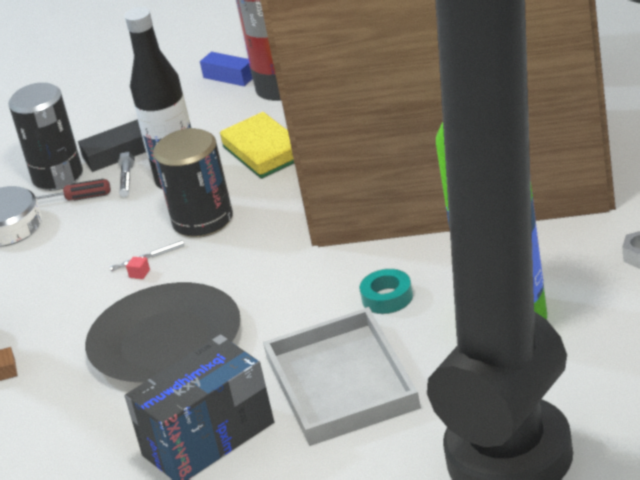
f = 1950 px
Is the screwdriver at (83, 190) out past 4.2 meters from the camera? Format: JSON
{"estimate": false}
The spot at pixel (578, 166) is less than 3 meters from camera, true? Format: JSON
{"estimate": true}
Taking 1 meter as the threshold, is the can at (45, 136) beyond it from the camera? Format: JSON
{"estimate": true}
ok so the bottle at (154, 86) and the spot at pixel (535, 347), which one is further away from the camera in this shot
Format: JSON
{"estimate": "bottle at (154, 86)"}
